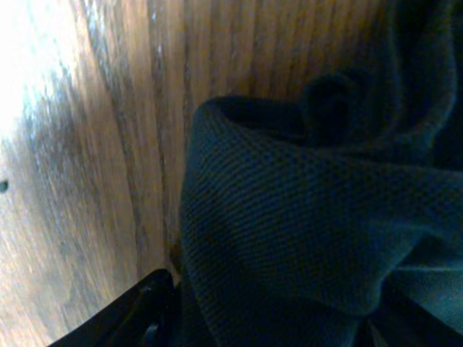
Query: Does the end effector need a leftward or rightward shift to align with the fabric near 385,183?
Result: right
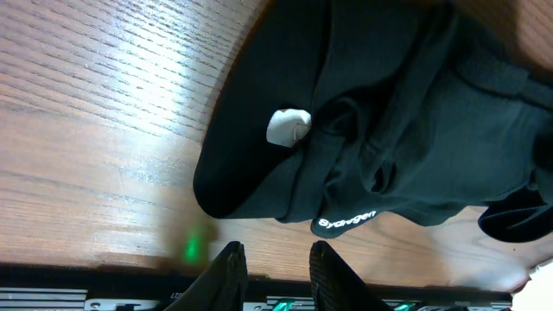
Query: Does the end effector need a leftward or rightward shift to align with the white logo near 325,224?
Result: right
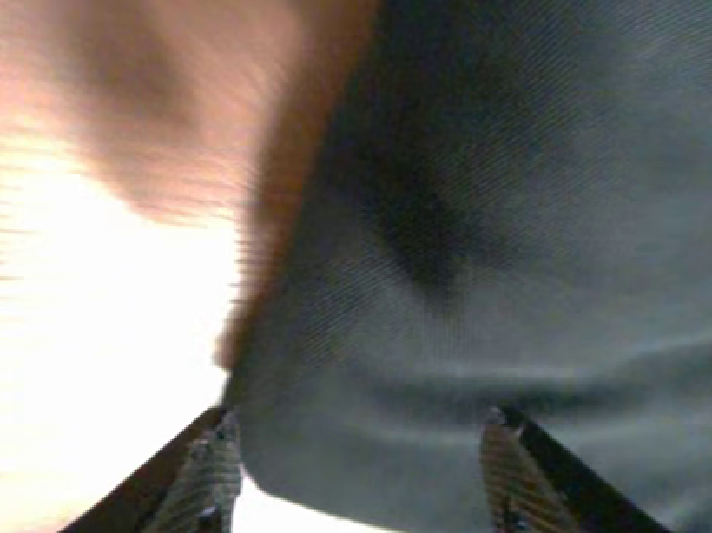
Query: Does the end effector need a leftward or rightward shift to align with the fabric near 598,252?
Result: right
